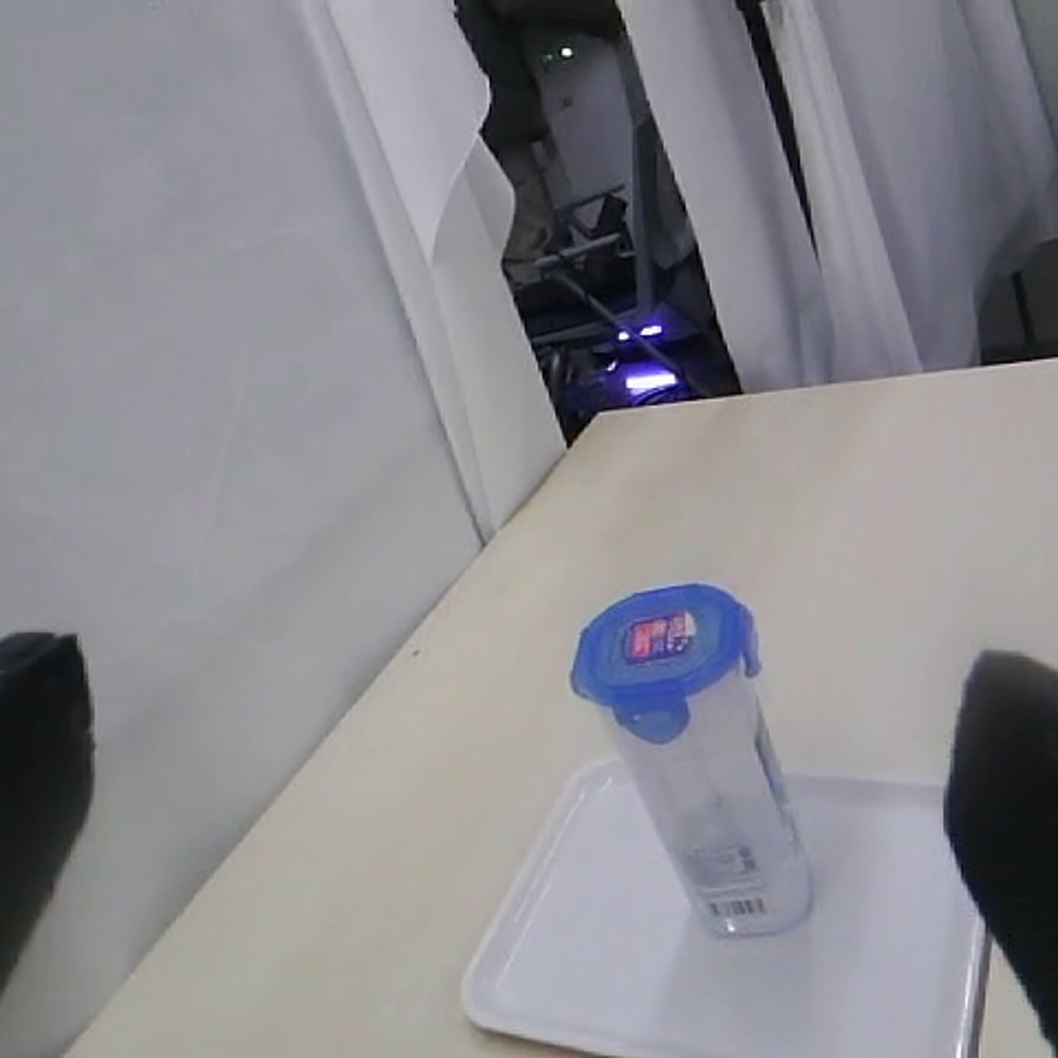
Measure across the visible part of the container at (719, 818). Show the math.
Actual size ≈ 18.8 cm
Edge pixels: (648, 590), (725, 935)
Size in the image = sqrt((725 - 648)^2 + (935 - 590)^2) = 353 px
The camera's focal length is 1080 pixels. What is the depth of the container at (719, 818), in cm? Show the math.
Depth = focal length * actual size / size in the image = 1080 * 18.8 / 353 = 57.5 cm
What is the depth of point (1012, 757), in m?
0.097
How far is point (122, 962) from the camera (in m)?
0.726
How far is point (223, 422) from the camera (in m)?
0.819
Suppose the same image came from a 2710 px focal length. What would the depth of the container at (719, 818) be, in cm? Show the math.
Depth = focal length * actual size / size in the image = 2710 * 18.8 / 353 = 144.3 cm
